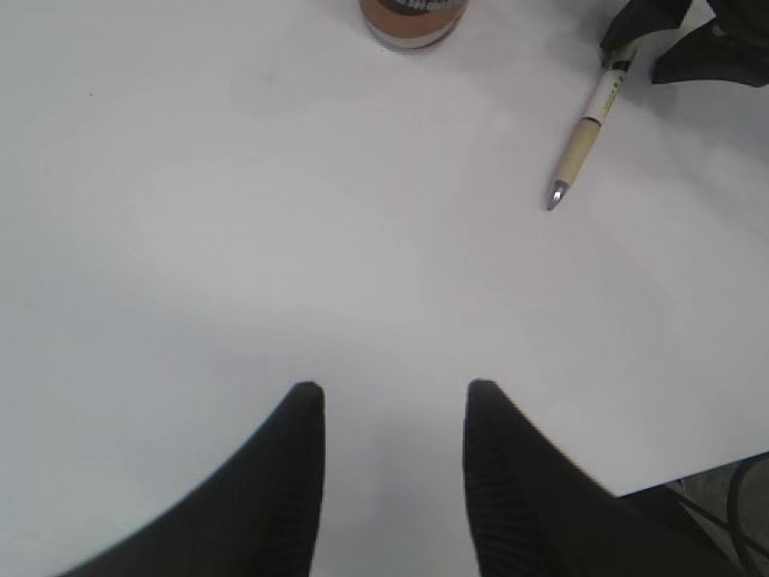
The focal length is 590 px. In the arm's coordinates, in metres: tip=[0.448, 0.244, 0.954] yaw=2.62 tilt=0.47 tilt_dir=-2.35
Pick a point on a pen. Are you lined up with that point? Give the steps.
Pen: at (584, 136)
Going straight down, the gripper lands at: (344, 358)
Offset right in the image ≈ 0.130 m
Offset up in the image ≈ 0.123 m
Image right, in the arm's axes = (cos(yaw), sin(yaw)) = (cos(2.62), sin(2.62)) = (-0.867, 0.498)
Image up, in the arm's axes = (-sin(yaw), cos(yaw)) = (-0.498, -0.867)
Move = offset right · image right + offset up · image up = 0.130 · (-0.867, 0.498) + 0.123 · (-0.498, -0.867) = (-0.174, -0.042) m
Target = tip + move = (0.448, 0.244) + (-0.174, -0.042) = (0.274, 0.202) m
Length of the move = √((-0.174)² + (-0.042)²) = 0.179 m
Lined up (within 0.02 m)? 0.179 ≥ 0.02, so no
